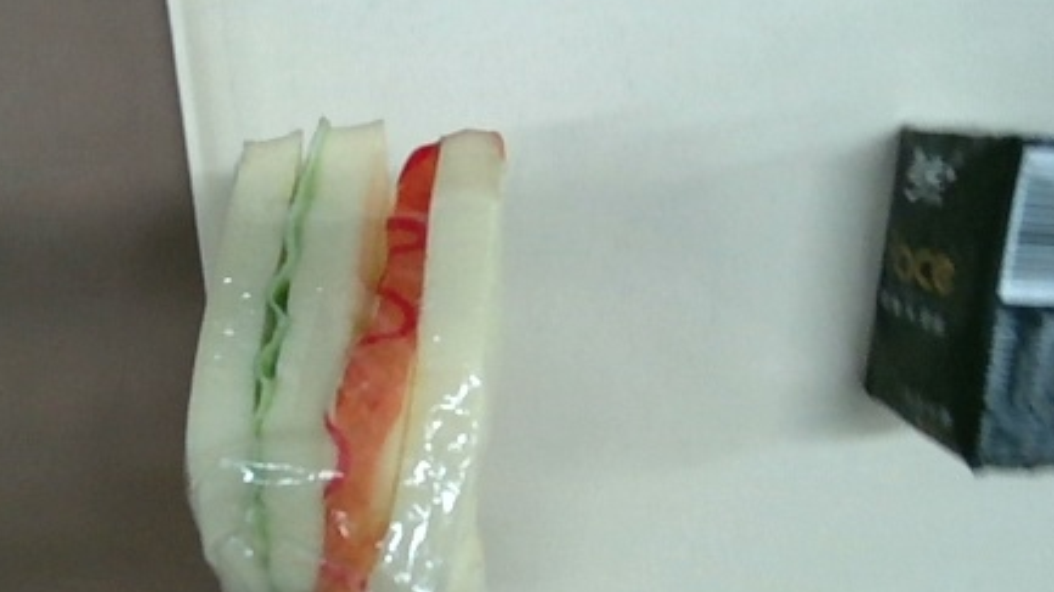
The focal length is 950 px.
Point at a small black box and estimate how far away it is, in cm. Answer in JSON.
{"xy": [994, 298], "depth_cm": 19.8}
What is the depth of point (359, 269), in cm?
13.5
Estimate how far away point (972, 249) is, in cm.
20.6
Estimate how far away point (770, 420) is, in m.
0.262
